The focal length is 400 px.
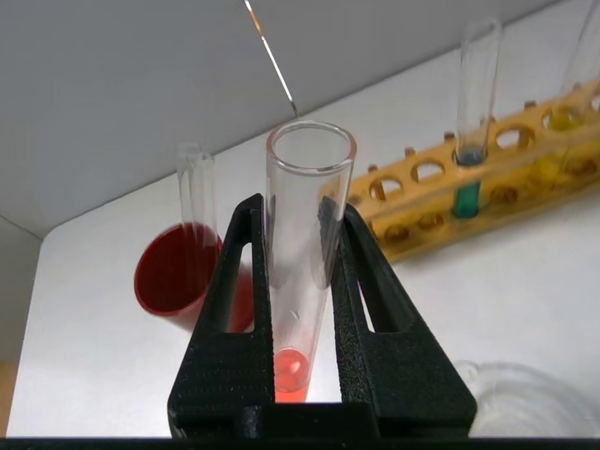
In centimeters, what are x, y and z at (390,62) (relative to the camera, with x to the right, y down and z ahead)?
(10.1, -18.3, 46.4)

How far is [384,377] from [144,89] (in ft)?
1.375

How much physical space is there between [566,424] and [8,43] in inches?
20.62

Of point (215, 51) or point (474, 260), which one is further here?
point (215, 51)

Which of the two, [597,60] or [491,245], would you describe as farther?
[491,245]

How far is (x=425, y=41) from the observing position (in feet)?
1.485

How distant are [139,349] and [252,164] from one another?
9.44 inches

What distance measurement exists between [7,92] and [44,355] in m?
0.287

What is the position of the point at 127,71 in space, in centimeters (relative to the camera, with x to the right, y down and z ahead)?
(-17.5, -15.6, 39.0)

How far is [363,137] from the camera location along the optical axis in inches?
17.48

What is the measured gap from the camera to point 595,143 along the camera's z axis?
1.096ft

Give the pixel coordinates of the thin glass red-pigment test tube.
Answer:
(304, 206)

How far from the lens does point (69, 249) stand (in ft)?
1.662

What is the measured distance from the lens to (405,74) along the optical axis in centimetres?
47.3

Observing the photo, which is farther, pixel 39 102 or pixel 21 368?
pixel 21 368

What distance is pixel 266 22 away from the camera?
0.388m

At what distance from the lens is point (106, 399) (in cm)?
38.0

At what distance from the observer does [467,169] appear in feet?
0.927
